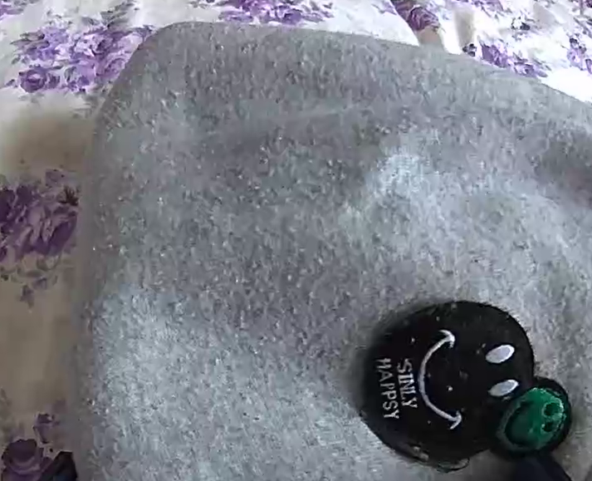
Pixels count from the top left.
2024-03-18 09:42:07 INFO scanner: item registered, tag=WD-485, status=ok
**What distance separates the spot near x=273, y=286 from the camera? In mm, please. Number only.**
115

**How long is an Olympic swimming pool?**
An Olympic swimming pool is 50 metres long.

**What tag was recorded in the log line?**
The recorded tag is WD-485.

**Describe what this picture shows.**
A soft grey fabric item with a black smiley patch and a smaller green one lies on pale cloth printed with purple flowers.

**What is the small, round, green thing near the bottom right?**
A smiley face patch

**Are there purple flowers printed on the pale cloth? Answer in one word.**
Yes

